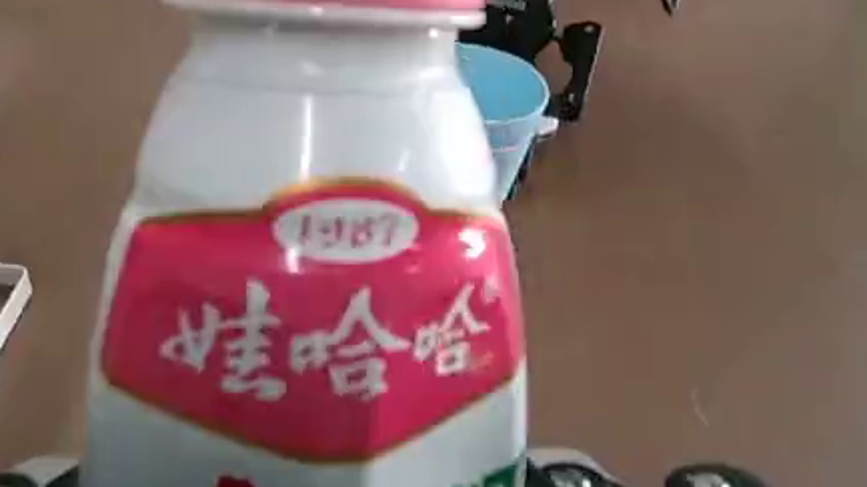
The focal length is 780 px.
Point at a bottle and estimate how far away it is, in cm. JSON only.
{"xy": [309, 367], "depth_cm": 7.5}
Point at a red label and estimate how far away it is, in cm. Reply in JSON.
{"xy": [319, 325], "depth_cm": 7.5}
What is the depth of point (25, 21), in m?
0.577
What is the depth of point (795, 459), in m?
0.346
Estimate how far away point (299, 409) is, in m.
0.075
